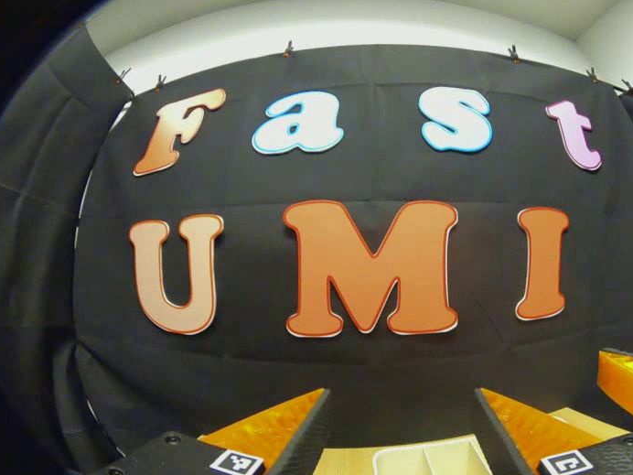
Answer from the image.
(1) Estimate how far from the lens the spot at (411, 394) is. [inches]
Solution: about 22.4 in
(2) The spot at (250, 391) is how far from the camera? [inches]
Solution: about 24.8 in
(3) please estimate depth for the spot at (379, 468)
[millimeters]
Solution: about 336 mm
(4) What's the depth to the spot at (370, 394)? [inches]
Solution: about 23.1 in
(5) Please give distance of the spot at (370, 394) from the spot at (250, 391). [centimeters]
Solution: about 29.9 cm
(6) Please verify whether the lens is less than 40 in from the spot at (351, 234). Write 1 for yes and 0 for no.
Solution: 1
